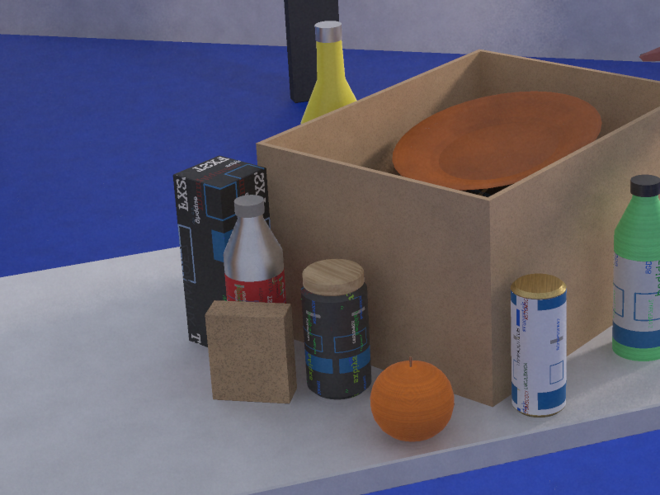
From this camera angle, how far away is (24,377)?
171.9 cm

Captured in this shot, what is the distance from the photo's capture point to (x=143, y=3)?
539.8cm

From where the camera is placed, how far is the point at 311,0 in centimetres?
463.3

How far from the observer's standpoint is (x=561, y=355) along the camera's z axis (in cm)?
156.0

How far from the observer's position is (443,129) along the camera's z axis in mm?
1863

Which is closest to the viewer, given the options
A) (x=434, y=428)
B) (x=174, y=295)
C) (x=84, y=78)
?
(x=434, y=428)

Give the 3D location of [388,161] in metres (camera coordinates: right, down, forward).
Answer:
(0.068, -0.100, 1.877)

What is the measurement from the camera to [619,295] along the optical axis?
65.58 inches

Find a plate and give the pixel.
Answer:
[496,139]

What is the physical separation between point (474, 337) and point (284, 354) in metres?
0.19

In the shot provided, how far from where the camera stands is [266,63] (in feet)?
16.83

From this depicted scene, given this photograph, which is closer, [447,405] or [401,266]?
[447,405]

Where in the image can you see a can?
(539, 345)

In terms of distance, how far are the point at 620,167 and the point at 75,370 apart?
2.018ft

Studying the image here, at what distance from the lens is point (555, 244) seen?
1.63 m

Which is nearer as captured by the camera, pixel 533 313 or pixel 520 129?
pixel 533 313

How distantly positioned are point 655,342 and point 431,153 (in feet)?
1.11

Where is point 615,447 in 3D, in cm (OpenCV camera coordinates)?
(50.1, 35.2, 285.1)

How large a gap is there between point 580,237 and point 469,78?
0.37 m
